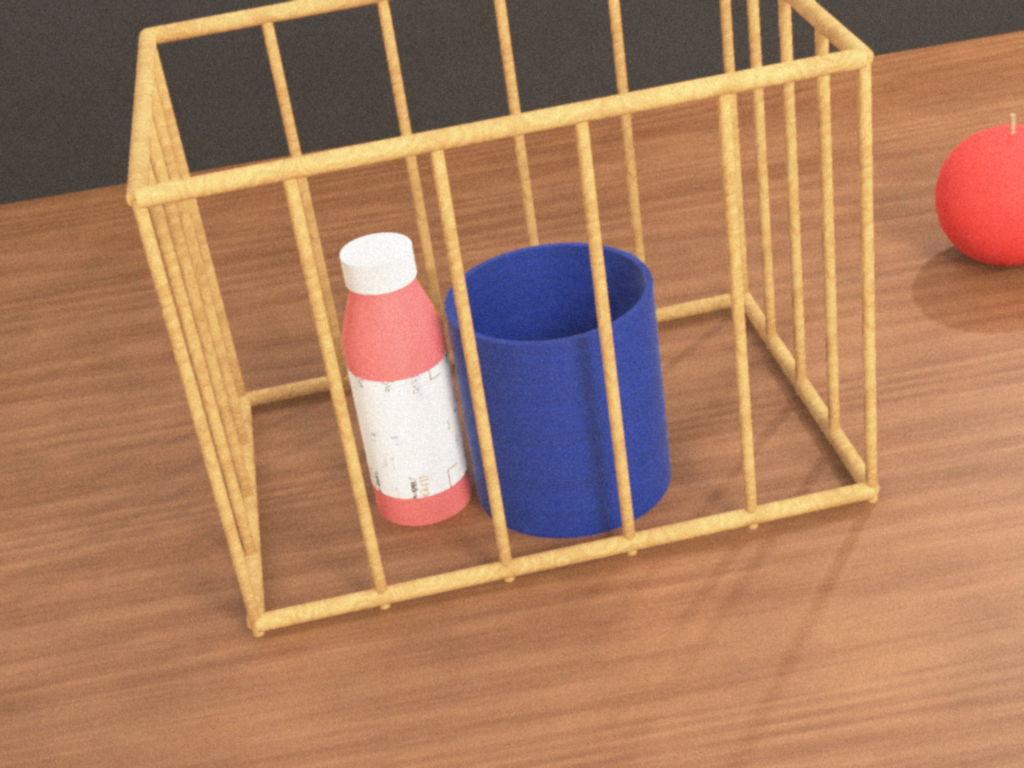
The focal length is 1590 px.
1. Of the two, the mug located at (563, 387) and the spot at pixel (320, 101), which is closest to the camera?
mug located at (563, 387)
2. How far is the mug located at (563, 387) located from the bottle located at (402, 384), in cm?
7.1
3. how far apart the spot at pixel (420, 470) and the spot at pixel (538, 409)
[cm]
7.0
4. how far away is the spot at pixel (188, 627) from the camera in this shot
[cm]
66.6
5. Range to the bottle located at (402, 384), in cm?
66.8
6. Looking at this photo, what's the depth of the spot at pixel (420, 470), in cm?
69.1
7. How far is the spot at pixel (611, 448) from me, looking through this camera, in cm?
66.4
